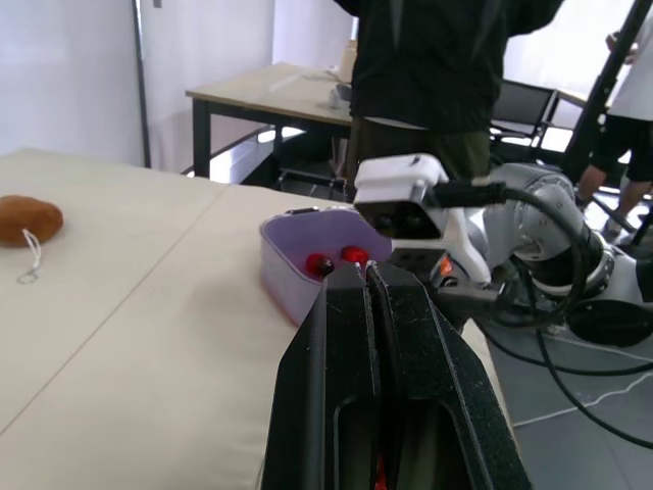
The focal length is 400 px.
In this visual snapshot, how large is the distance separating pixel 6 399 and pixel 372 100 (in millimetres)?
855

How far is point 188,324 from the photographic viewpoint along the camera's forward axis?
1.311 ft

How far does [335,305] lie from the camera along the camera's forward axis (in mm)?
70

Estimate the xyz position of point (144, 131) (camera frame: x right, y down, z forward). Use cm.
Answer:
(-56.6, -35.0, 122.8)

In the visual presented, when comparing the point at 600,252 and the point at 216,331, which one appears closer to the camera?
the point at 600,252

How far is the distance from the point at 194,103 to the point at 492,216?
1.246 meters

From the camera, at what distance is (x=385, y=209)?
202mm

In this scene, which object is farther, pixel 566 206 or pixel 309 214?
pixel 309 214

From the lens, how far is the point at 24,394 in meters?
0.308

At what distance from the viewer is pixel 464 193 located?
191 millimetres

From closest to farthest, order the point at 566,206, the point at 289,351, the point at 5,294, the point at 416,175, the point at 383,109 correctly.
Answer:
1. the point at 289,351
2. the point at 416,175
3. the point at 566,206
4. the point at 5,294
5. the point at 383,109

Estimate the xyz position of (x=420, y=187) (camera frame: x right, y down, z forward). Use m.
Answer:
(0.044, -0.027, 0.189)

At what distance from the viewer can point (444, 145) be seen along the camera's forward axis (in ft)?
3.124

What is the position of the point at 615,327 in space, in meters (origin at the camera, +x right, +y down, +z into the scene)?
(0.231, 0.066, 0.318)

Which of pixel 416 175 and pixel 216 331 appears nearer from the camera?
pixel 416 175

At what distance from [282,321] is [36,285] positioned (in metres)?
0.260

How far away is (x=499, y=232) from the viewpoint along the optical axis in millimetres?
290

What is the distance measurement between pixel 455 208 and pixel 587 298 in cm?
18.4

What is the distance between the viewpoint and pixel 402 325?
6.7 cm

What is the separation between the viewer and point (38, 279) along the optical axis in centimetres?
42.2

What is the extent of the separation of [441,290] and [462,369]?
18.1 cm

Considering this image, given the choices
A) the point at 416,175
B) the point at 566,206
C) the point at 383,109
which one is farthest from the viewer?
the point at 383,109

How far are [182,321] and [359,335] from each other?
0.376m
